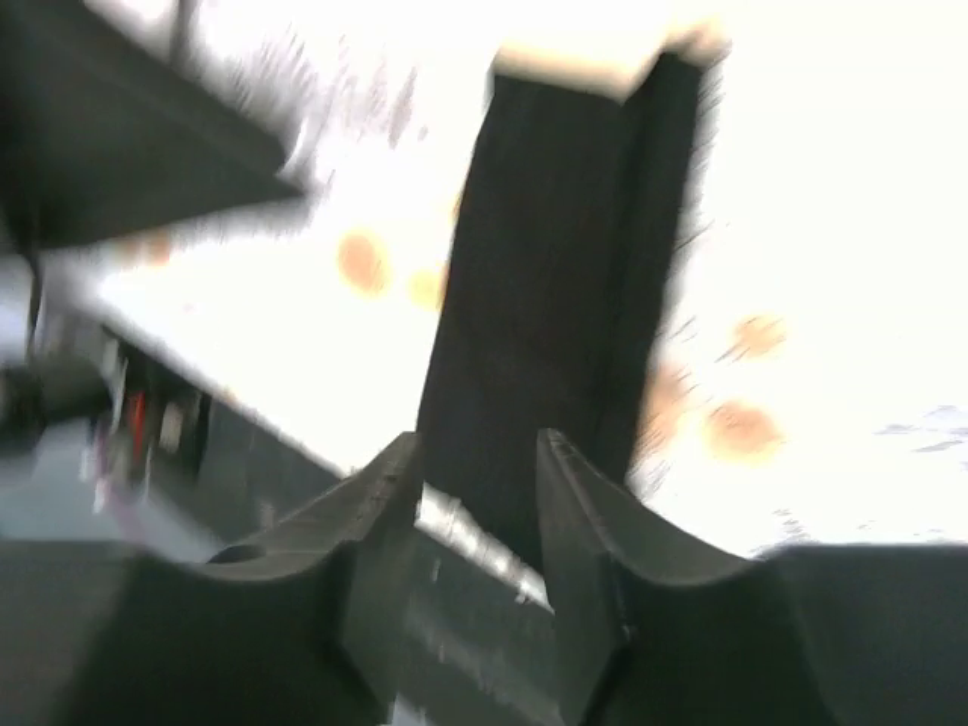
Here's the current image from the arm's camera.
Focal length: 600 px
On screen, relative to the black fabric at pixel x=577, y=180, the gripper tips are lower.
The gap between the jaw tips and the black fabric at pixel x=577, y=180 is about 12.2 centimeters.
